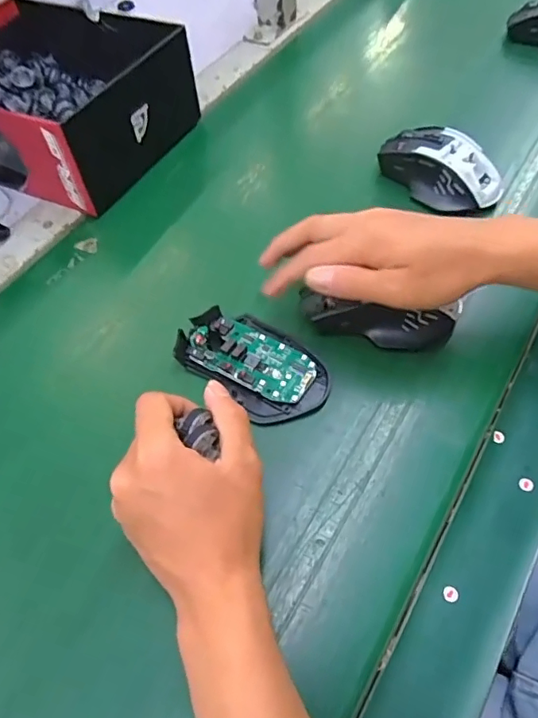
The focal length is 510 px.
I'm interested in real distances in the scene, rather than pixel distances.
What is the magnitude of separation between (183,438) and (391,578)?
0.15 metres

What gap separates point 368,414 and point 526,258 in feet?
0.45

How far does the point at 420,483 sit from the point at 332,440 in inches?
2.45

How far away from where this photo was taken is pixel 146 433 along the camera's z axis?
0.27 m

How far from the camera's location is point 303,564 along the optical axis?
0.29 meters

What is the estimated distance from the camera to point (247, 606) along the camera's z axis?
23.9cm

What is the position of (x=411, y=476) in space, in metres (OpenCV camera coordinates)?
(0.091, 0.077, 0.325)

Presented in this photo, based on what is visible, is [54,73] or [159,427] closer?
[159,427]

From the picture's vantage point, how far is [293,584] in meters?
0.29

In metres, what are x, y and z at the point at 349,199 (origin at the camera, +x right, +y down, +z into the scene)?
(0.149, -0.288, 0.991)

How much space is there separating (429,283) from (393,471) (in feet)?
0.40

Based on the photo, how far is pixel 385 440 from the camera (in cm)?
34.0

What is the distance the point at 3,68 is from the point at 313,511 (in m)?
0.60

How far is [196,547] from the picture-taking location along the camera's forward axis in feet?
0.81

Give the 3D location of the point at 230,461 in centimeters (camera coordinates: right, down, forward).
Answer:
(-2.0, 5.6, 27.0)

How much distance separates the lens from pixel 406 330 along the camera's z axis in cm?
37.6

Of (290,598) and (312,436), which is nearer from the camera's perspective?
(290,598)

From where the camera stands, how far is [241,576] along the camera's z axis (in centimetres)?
24.6

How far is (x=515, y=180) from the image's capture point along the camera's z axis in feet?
1.63

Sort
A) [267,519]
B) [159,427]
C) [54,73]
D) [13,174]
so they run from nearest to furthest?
[159,427], [267,519], [13,174], [54,73]

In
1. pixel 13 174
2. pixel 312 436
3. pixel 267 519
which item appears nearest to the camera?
pixel 267 519

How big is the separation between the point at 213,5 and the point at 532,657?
890 millimetres

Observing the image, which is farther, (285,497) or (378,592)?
(285,497)
